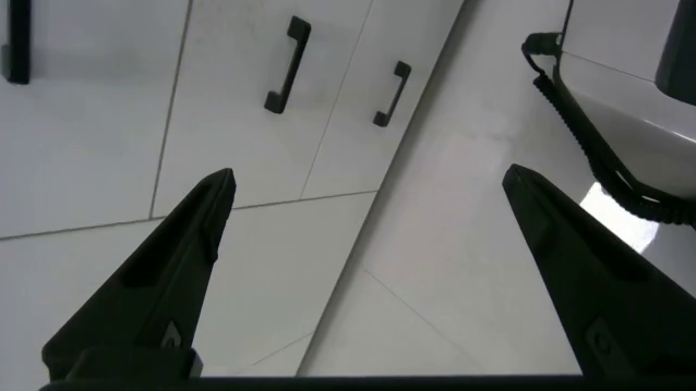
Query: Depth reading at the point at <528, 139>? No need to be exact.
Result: 64 centimetres
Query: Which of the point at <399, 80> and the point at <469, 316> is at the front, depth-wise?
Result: The point at <399, 80>
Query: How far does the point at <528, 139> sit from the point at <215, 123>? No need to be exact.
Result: 53 centimetres
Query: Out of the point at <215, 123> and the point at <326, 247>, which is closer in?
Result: The point at <215, 123>
